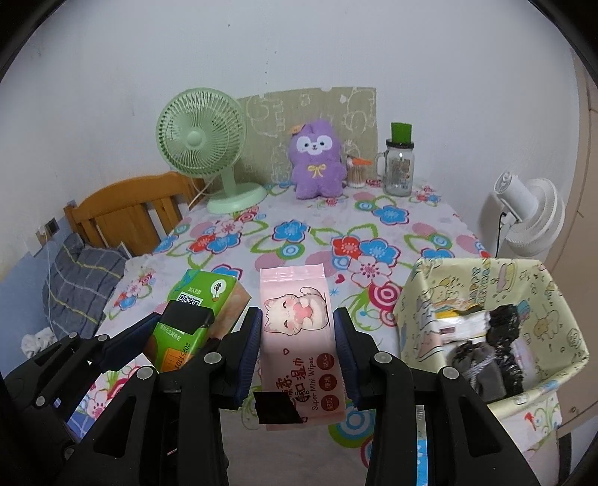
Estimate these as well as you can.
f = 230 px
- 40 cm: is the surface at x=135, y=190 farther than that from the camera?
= Yes
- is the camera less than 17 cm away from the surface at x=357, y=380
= Yes
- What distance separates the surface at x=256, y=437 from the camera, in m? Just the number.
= 0.171
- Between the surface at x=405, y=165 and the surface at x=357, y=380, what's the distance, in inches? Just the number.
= 21.3
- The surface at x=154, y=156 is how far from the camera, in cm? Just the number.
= 64.5
